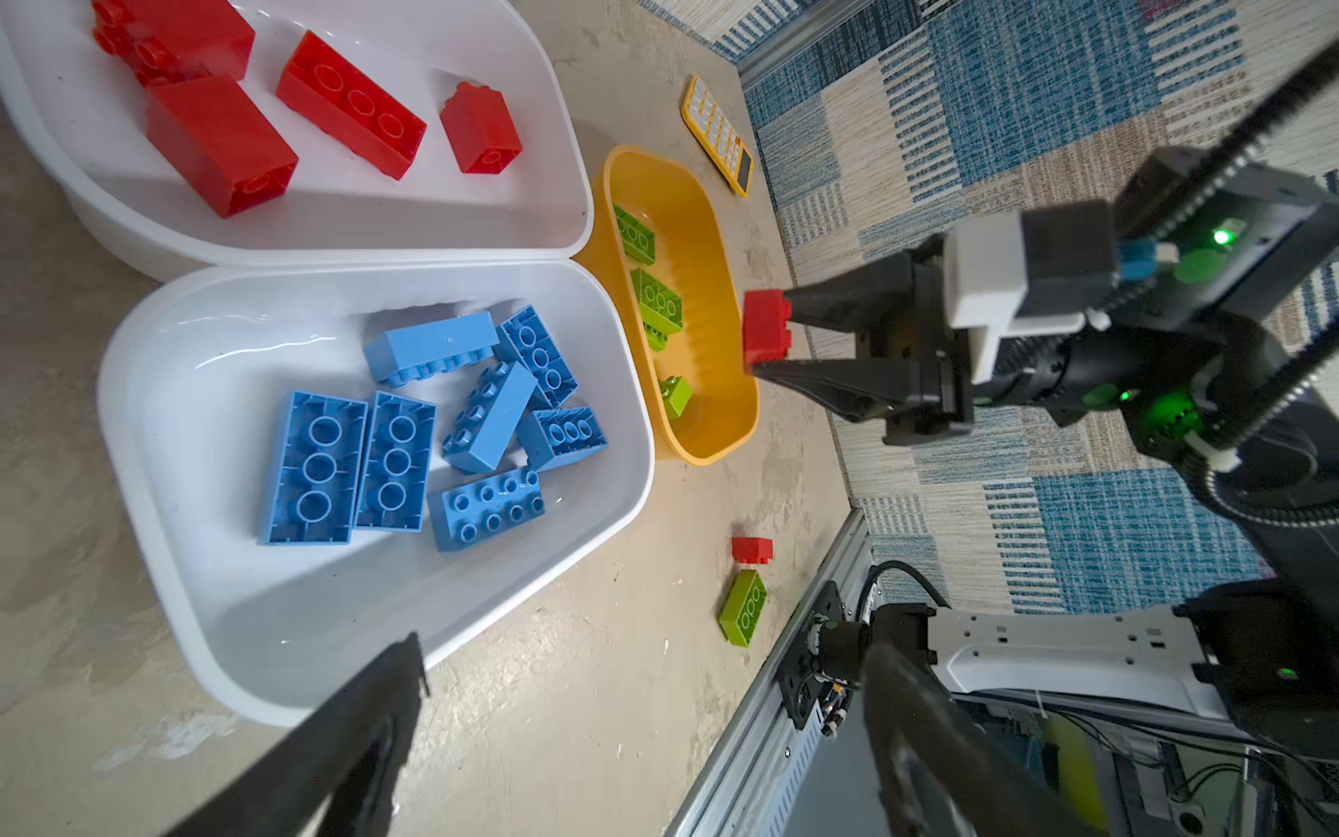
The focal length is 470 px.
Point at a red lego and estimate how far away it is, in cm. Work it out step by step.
Location: (328, 91)
Edges: (331, 135), (372, 81)
Size in pixels = √((372 − 331)² + (135 − 81)²) = 68 px
True size ≈ 3.6 cm
Distance from the camera = focal length × true size ÷ size in pixels = 470 × 3.6 ÷ 68 = 24.9 cm
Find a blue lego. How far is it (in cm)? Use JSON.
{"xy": [318, 443], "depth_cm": 21.3}
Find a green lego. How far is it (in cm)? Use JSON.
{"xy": [741, 612], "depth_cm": 45.7}
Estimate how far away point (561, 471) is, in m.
0.34
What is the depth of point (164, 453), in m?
0.19
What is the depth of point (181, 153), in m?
0.20
